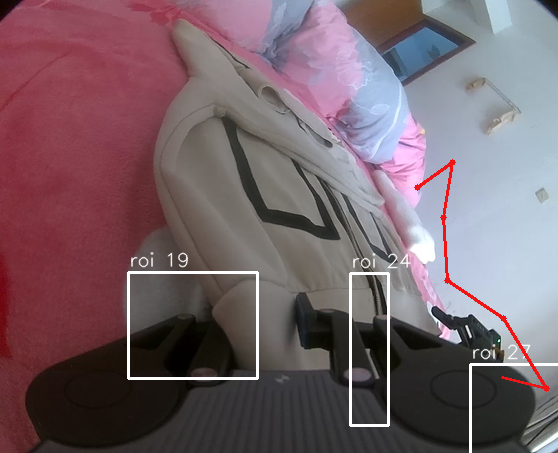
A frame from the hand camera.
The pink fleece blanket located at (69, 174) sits 8.9 cm from the camera.
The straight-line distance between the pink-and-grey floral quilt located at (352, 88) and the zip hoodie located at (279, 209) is 53.2 cm.
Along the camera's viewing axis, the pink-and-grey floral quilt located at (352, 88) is 56.2 cm out.
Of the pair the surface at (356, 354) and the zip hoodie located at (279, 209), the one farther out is the zip hoodie located at (279, 209).
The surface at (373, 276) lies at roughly 28.0 cm from the camera.
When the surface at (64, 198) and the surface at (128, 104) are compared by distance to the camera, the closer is the surface at (64, 198).
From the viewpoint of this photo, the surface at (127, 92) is 14.1 cm away.
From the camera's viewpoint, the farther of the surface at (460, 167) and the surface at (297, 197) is the surface at (460, 167).
